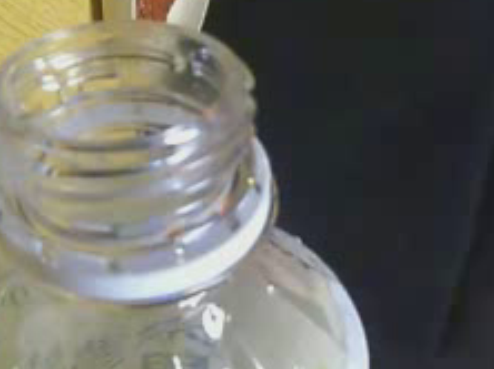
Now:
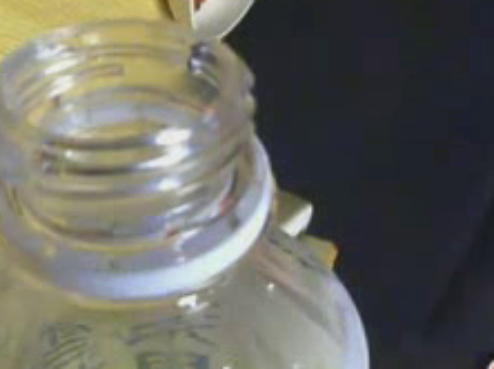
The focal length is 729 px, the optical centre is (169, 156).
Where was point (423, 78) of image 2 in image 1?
[383, 88]
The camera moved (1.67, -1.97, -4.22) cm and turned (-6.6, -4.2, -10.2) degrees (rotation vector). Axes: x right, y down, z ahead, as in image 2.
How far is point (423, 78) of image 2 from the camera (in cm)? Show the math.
In image 1: (383, 88)
Lens distortion: too large to triangulate
Estimated depth ≈ 69.2 cm
